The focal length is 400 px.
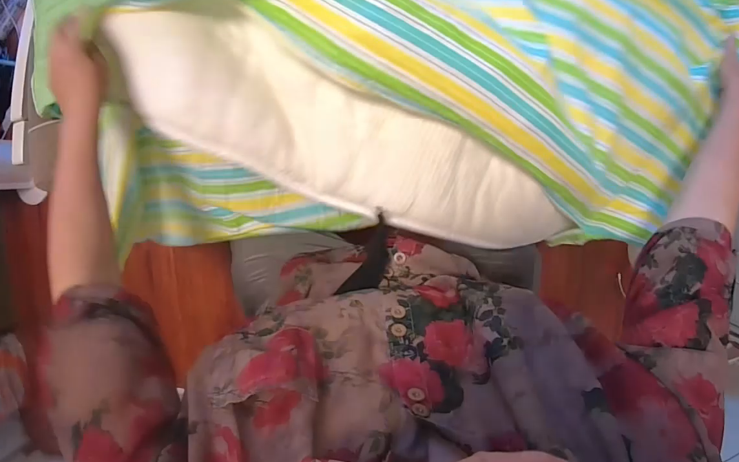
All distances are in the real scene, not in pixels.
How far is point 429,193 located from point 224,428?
0.295 m

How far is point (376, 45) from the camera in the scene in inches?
12.69

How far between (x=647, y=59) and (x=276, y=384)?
0.512 metres

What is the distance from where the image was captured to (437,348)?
1.002 feet

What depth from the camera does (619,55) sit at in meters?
0.365

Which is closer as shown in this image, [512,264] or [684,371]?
[684,371]

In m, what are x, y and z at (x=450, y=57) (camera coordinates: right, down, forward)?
(0.071, -0.152, 0.322)

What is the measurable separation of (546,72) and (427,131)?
138 millimetres

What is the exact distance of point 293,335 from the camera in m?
0.297

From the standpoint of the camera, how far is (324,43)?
0.336m

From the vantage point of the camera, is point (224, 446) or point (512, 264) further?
point (512, 264)

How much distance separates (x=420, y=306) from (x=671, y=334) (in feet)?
0.698

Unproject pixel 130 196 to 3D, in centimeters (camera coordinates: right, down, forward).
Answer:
(-35.5, -4.7, 51.2)

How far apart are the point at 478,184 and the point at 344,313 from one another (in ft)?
0.693

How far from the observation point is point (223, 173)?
20.17 inches

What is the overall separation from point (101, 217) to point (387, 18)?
33.6 centimetres

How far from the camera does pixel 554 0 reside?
1.140 feet

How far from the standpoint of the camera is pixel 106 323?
25.8 cm

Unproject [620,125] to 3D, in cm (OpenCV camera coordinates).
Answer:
(30.6, -12.6, 40.3)

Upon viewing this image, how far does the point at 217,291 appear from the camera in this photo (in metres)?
1.119
